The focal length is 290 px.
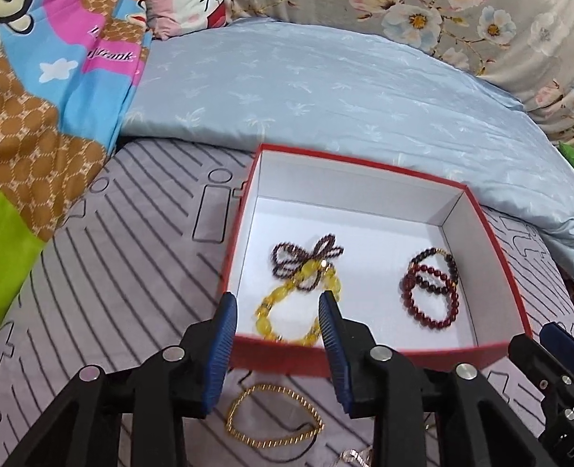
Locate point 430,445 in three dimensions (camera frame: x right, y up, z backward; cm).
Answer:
(11.0, -16.1, -15.7)

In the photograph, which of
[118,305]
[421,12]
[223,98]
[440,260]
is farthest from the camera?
[421,12]

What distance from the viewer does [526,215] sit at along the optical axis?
0.354 m

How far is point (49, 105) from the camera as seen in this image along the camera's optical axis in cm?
24.6

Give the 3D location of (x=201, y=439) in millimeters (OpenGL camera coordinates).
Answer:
(-53, -133, -146)

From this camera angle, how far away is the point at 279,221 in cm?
28.3

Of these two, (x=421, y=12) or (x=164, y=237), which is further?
(x=421, y=12)

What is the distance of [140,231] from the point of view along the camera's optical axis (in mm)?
247

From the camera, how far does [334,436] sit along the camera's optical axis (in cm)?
16.0

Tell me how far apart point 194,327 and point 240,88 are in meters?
0.406

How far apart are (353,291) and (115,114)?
1.178 feet

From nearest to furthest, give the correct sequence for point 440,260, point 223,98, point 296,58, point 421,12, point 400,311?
point 400,311 → point 440,260 → point 223,98 → point 296,58 → point 421,12

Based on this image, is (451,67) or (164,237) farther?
(451,67)

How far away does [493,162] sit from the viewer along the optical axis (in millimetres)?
414

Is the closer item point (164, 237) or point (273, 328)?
point (273, 328)

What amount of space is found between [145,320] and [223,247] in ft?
0.309

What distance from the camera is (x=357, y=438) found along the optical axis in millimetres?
160

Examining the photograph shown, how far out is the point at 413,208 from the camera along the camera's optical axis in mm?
302

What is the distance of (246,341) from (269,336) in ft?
0.224

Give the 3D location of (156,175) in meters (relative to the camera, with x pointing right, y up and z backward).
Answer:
(-0.148, 0.065, -0.302)

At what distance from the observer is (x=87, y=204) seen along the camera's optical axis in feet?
0.846

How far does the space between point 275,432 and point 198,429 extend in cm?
5.0

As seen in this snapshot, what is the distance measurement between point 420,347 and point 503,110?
3.336 feet
